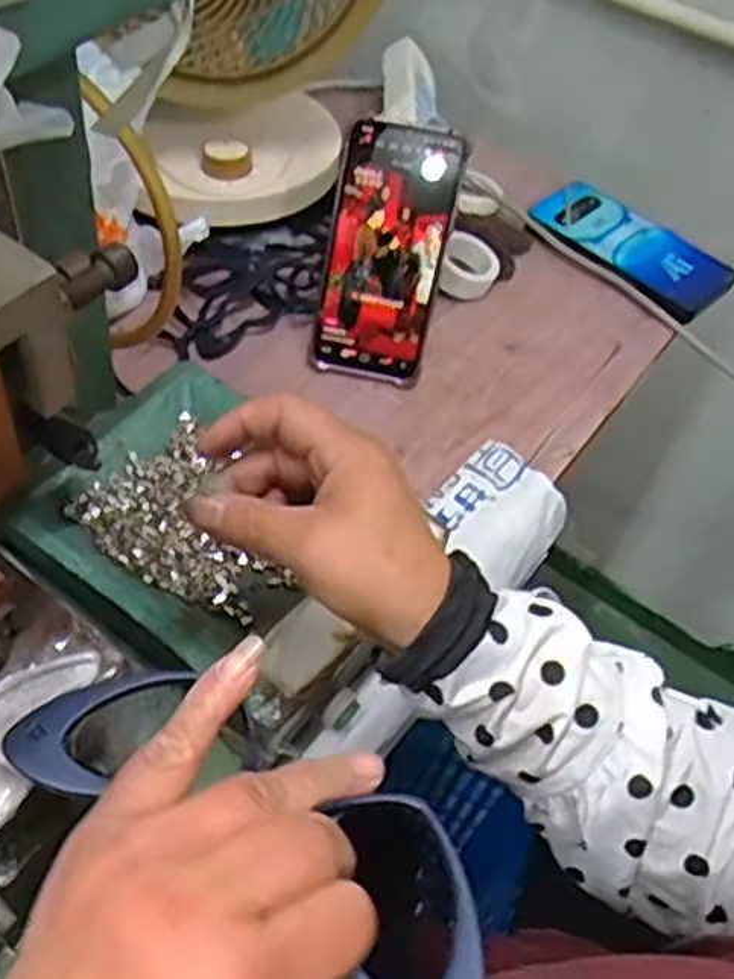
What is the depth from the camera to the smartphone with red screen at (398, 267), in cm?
61.2
